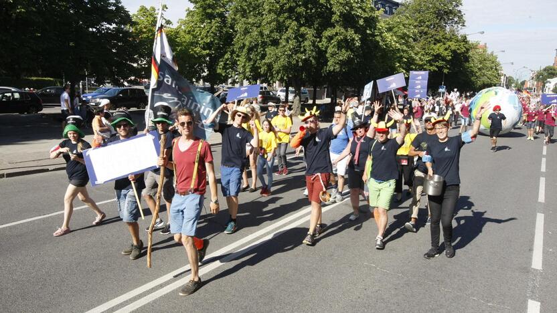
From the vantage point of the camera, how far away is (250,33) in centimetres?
2742

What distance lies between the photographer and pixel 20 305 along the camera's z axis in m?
4.20

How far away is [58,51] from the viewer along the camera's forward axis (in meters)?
19.2

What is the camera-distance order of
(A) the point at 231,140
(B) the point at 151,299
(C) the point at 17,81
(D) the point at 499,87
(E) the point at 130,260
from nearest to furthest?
(B) the point at 151,299
(E) the point at 130,260
(A) the point at 231,140
(D) the point at 499,87
(C) the point at 17,81

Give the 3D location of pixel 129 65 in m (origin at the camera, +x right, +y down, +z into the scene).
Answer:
(-7.87, -4.83, 22.53)

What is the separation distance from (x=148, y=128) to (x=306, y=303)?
3.50 m

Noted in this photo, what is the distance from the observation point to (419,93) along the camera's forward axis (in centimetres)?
1798

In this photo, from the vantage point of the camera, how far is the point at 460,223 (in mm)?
7277

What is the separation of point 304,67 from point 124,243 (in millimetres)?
21217

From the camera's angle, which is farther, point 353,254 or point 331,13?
point 331,13

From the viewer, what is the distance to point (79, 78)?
21234 millimetres

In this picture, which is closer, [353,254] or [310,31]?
[353,254]

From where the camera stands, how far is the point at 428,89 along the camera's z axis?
180ft

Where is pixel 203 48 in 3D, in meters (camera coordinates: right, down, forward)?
(-5.95, -8.61, 33.97)

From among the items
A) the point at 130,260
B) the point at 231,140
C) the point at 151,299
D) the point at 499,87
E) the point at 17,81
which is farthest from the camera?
the point at 17,81

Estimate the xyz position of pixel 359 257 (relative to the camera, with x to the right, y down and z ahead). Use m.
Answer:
(1.08, 1.34, 5.66)

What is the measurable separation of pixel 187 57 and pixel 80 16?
11.6 m

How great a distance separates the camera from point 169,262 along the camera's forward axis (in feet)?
17.5

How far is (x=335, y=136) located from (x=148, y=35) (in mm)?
25682

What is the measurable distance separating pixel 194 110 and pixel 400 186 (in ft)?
14.0

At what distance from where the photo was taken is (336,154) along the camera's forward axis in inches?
334

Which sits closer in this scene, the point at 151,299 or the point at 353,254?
the point at 151,299

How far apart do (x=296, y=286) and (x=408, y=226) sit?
2788 millimetres
